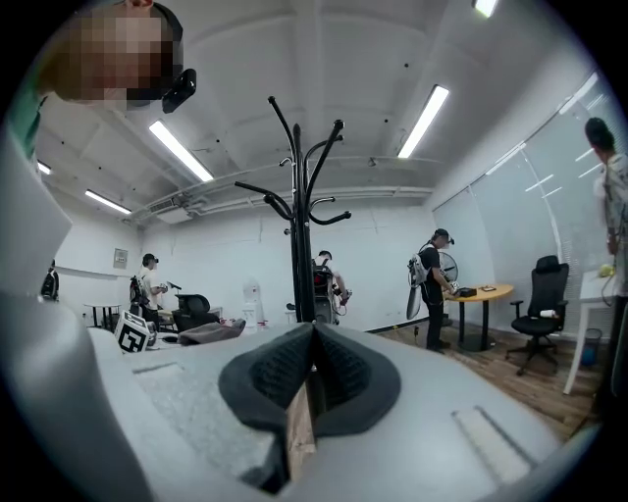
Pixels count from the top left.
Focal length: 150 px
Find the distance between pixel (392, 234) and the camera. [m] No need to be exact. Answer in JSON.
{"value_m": 3.0}

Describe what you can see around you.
I'm in a white-walled room with long ceiling lights, and a black coat rack stands just beyond my dark gripper jaws. Several people are standing around the room, some of them wearing equipment on their backs. On the right there are an office chair, a table with a wooden-looking top and glossy panels along the wall.

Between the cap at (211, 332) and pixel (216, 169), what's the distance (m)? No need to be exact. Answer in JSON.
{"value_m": 3.7}

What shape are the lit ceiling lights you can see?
Long, thin rectangles

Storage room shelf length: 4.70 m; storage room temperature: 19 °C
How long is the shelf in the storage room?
The storage room shelf is 4.70 m long.

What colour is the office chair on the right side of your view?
The office chair on the right is black.

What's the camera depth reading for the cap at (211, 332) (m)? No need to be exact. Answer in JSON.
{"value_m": 0.3}

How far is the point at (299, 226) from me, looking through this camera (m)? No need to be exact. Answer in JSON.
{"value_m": 0.4}

